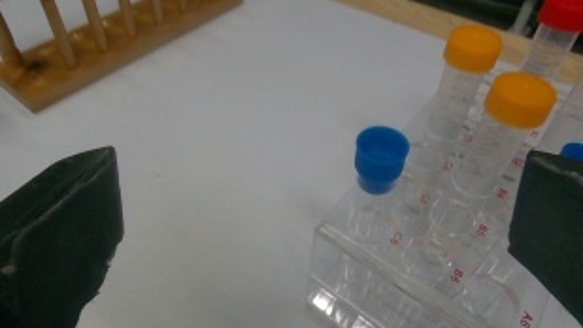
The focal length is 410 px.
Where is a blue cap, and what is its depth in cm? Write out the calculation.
Location: (383, 146)
Opposite edges: (382, 127), (382, 193)
Size in pixels = 193 − 127 = 66 px
Physical size ≈ 2.1 cm
Depth = focal length × physical size ÷ size in pixels = 410 × 2.1 ÷ 66 = 13.0 cm
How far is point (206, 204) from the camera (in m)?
0.255
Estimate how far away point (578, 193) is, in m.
0.070
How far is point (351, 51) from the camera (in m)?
0.381
